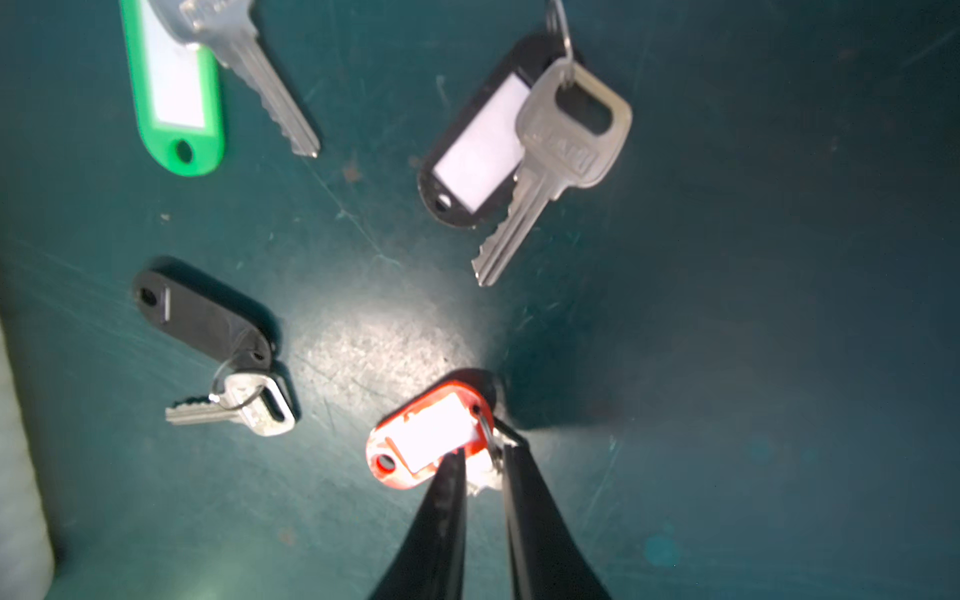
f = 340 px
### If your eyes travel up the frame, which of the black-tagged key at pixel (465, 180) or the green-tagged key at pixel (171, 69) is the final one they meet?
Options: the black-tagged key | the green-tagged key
the green-tagged key

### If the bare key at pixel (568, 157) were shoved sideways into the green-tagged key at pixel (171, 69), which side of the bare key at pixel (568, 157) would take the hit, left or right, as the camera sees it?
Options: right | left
left

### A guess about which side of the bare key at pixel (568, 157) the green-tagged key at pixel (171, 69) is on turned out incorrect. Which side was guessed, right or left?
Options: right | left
right

